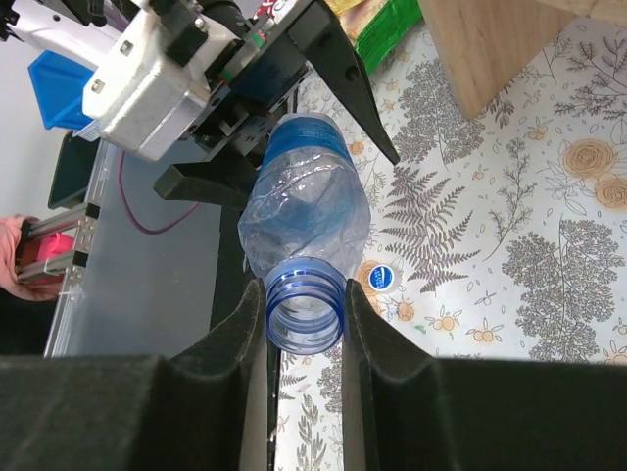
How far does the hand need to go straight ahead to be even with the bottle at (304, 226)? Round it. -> Approx. 0.04 m
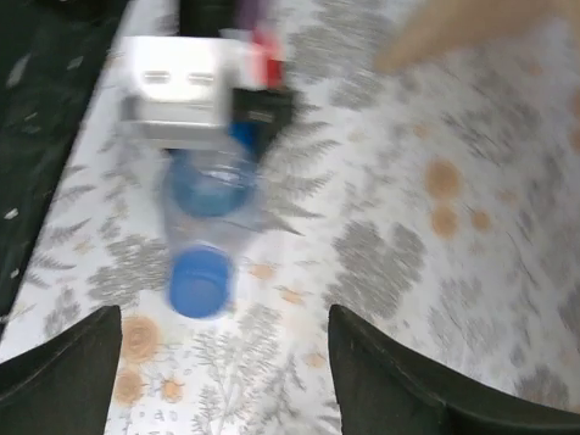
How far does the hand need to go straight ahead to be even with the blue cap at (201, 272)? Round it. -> Approx. 0.06 m
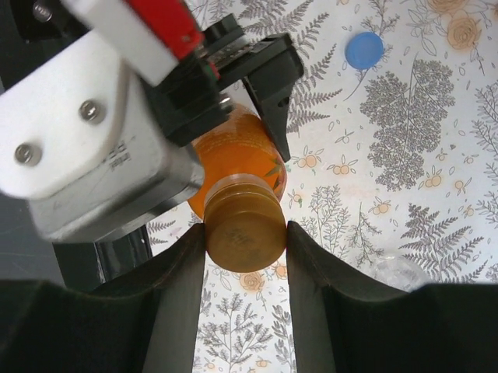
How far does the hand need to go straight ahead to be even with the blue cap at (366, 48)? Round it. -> Approx. 0.21 m
